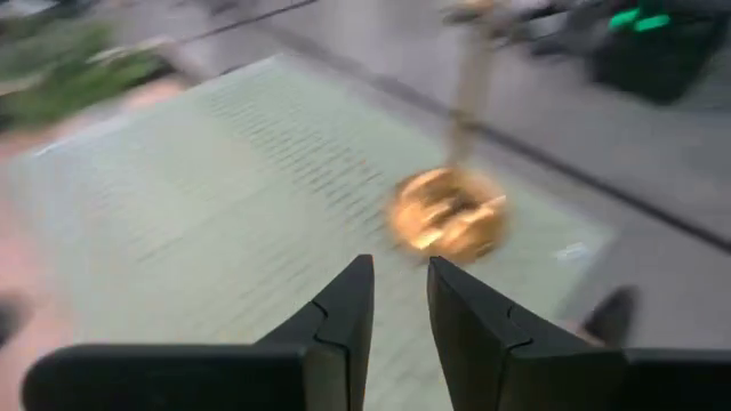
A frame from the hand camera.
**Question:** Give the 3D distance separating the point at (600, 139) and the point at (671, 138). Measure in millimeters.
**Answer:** 361 millimeters.

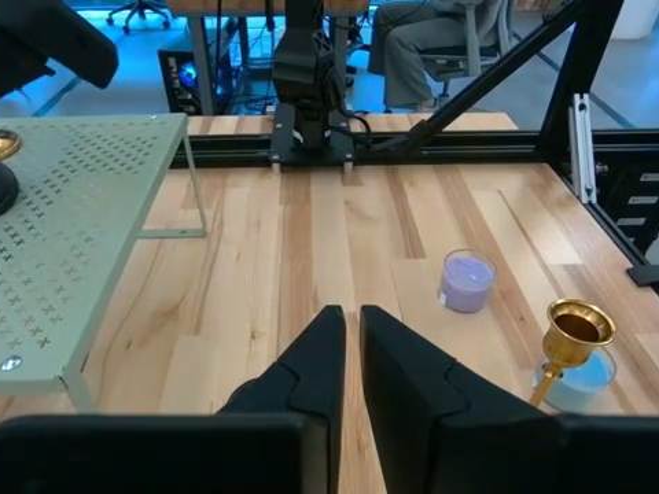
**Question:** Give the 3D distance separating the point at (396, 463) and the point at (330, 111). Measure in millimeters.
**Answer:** 607 millimeters.

